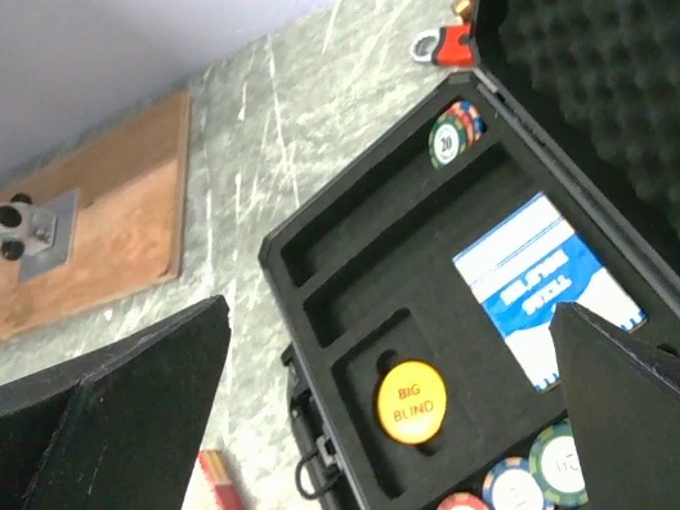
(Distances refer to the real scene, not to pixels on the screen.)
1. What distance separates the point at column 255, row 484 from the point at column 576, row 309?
37.6 cm.
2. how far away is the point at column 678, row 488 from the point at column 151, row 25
64.7 cm.
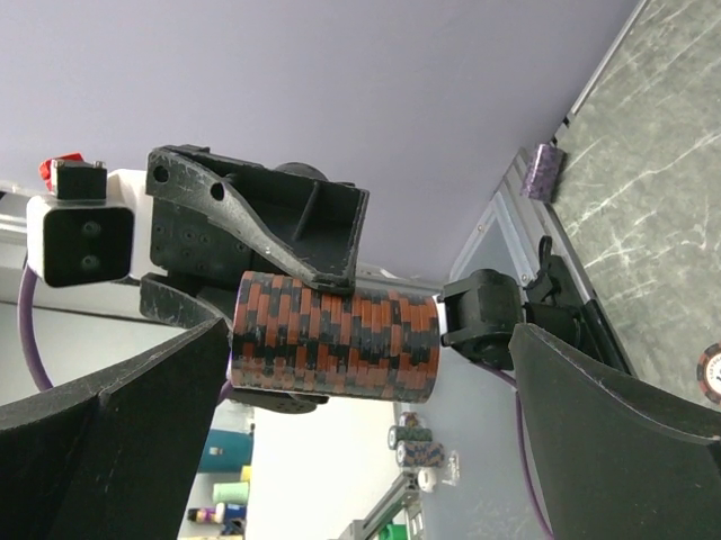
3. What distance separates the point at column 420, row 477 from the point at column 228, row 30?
70.7 cm.
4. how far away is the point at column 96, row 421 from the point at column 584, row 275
53.0 cm.
